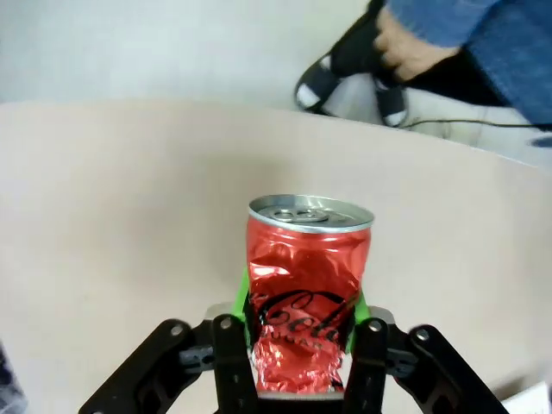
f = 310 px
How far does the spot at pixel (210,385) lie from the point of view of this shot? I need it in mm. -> Estimated at 243 mm.
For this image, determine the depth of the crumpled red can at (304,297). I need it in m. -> Depth: 0.118 m.
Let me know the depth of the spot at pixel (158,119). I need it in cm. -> It's about 18.6 cm away.
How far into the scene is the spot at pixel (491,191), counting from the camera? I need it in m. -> The depth is 0.225 m.
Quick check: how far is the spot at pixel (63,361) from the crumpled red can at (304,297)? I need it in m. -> The distance is about 0.262 m.
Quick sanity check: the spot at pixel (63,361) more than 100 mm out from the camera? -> yes
